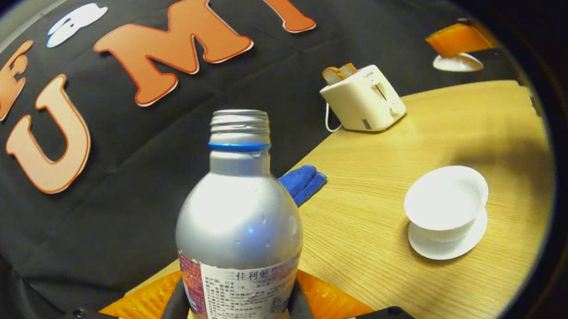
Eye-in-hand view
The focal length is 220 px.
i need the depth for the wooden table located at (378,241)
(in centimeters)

about 18.4 cm

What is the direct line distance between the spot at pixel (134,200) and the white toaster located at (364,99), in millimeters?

about 527 mm

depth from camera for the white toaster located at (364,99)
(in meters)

about 0.394 m

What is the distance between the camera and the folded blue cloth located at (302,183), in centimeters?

about 35.9 cm

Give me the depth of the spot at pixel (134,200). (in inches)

about 13.5 in

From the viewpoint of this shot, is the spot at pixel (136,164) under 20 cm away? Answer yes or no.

no

